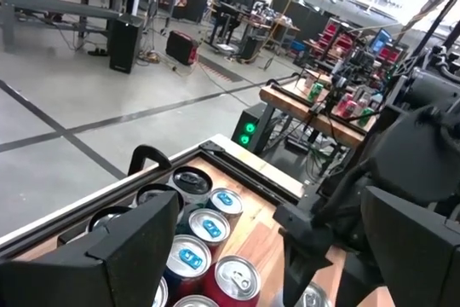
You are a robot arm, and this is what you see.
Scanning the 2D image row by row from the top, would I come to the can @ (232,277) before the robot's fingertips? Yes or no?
No
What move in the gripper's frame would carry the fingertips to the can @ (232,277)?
Left 0.016 m, down 0.173 m and forward 0.141 m
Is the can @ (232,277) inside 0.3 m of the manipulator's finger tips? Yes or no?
Yes
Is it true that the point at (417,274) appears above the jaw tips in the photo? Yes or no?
No
